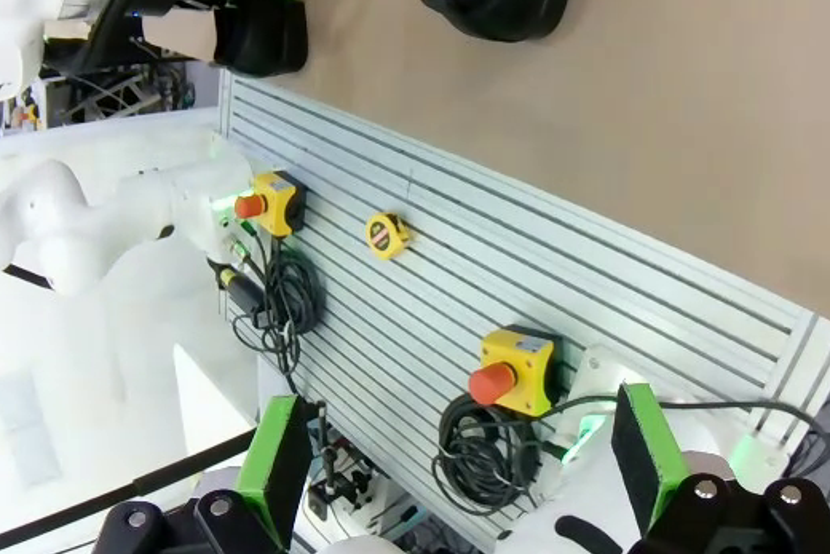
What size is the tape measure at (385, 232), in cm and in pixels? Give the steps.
True span ≈ 6.1 cm
Opposite edges: (374, 215), (399, 253)
Span in the image = √((399 − 374)² + (253 − 215)²) = 45 px
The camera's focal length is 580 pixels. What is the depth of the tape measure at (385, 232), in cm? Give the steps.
Distance from the camera = focal length × true span ÷ span in the image = 580 × 6.1 ÷ 45 = 78.6 cm
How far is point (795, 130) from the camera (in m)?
0.303
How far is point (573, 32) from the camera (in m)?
0.389
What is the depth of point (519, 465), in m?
0.663
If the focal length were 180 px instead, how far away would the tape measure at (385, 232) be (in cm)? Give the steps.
Distance from the camera = focal length × true span ÷ span in the image = 180 × 6.1 ÷ 45 = 24.4 cm
